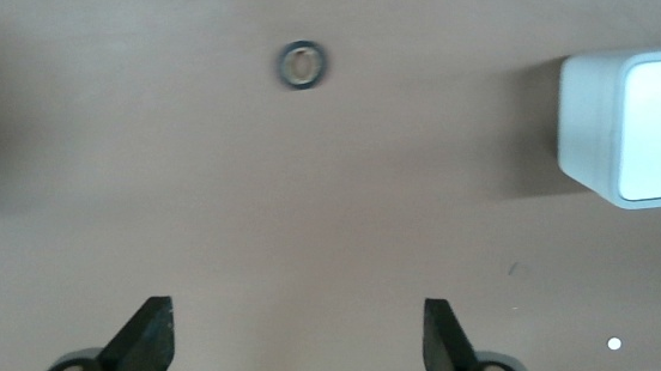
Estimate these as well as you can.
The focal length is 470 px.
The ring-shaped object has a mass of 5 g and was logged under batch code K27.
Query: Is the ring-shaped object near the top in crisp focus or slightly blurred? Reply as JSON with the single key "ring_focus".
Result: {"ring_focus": "slightly blurred"}
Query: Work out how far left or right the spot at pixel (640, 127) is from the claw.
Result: 29.7 centimeters to the right.
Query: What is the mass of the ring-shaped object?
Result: The ring-shaped object has a mass of 5 g.
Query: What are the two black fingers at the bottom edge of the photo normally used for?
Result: They are normally used for gripping and holding objects.
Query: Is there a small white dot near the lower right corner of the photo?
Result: Yes, there is a small white dot near the lower right corner.
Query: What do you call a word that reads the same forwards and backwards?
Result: A palindrome
